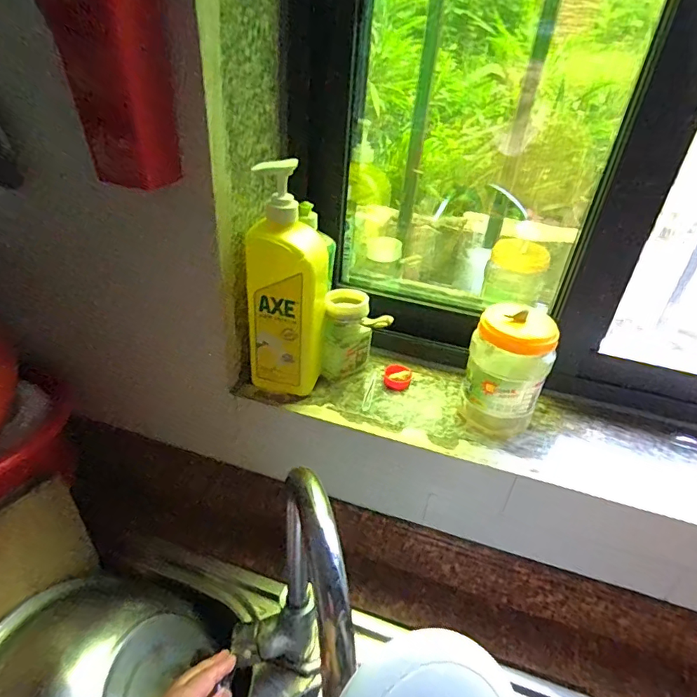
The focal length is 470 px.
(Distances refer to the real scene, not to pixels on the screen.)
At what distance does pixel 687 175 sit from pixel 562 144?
195.8 cm

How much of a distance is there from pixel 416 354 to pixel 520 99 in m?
1.987

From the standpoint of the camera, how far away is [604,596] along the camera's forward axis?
582 mm

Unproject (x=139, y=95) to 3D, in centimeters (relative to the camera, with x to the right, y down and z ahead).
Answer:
(-18.0, -21.8, 40.7)

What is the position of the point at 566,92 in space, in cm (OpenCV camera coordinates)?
(100.7, -117.9, 217.7)

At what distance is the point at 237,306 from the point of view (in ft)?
1.891

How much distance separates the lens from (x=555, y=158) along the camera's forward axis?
2.329 m

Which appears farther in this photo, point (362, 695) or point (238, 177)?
point (238, 177)

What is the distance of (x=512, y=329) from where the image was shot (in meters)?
0.551

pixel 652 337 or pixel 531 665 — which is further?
pixel 652 337

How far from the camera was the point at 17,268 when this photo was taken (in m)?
0.432

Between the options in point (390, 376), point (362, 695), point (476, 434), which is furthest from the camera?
point (390, 376)

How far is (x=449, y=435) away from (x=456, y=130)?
2420 mm

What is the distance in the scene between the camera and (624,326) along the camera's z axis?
2.254 feet

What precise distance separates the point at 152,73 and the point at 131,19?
41 mm

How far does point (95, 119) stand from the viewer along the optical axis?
1.353 ft

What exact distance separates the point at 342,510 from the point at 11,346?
0.436 meters

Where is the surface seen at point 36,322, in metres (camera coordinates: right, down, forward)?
(-0.327, -0.027, 0.495)

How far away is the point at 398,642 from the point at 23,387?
0.475 metres

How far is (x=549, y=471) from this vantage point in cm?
54.7

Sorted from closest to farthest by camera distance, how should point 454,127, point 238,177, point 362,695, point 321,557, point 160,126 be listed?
point 362,695 < point 321,557 < point 160,126 < point 238,177 < point 454,127

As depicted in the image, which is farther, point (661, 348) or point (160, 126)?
point (661, 348)

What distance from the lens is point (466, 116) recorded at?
2511 mm
